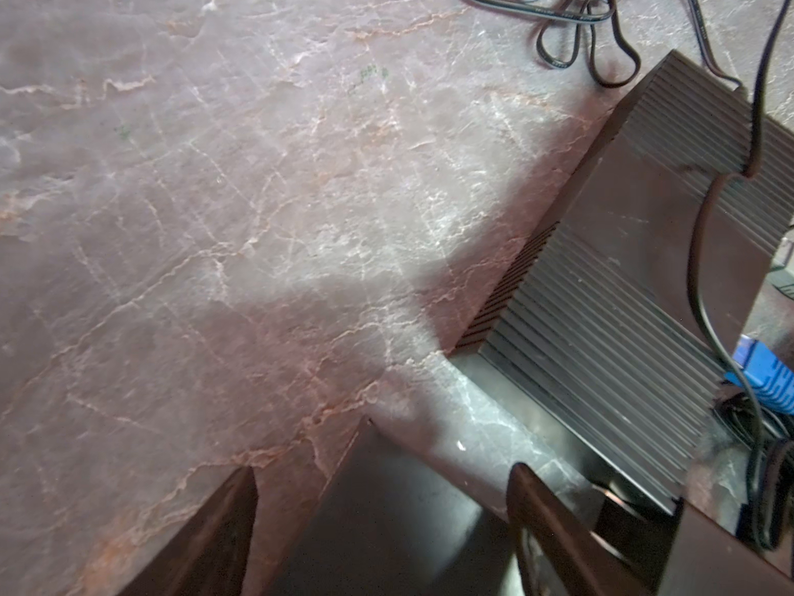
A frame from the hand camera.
Prompt: Across and up/down, how far is the blue plug from where the TCP is pointing (cm)? Just the number. Count left and up as positive.
Response: (-13.7, +0.6)

Prompt: What distance along the pointing axis separates the jaws from the blue plug (cm)? Just the number.
Response: 2.7

